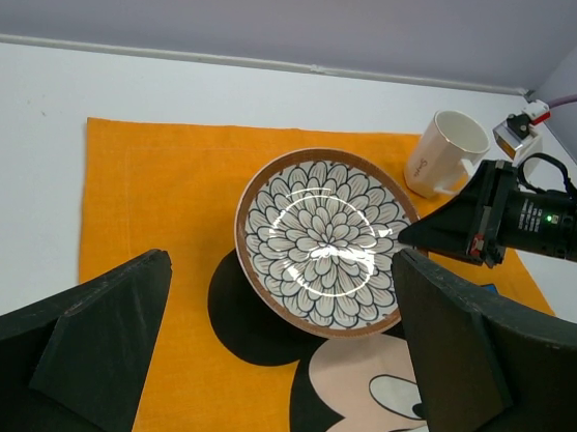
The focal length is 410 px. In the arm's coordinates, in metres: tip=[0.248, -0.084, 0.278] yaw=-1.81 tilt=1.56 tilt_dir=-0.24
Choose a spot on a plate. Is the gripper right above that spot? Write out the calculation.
Plate: at (322, 216)
Spot straight below the gripper: (208, 416)
Offset right in the picture ≈ 0.091 m
Offset up in the picture ≈ 0.191 m
Picture right, in the arm's axes = (cos(yaw), sin(yaw)) = (cos(-1.81), sin(-1.81)) = (-0.237, -0.972)
Picture up, in the arm's axes = (-sin(yaw), cos(yaw)) = (0.972, -0.237)
Move = offset right × picture right + offset up × picture up = 0.091 × (-0.237, -0.972) + 0.191 × (0.972, -0.237) = (0.164, -0.134) m
Goal = tip + move = (0.248, -0.084) + (0.164, -0.134) = (0.412, -0.218) m
Length of the move = √(0.164² + (-0.134)²) = 0.212 m
Lined up (within 0.02 m)? 0.212 ≥ 0.02, so no
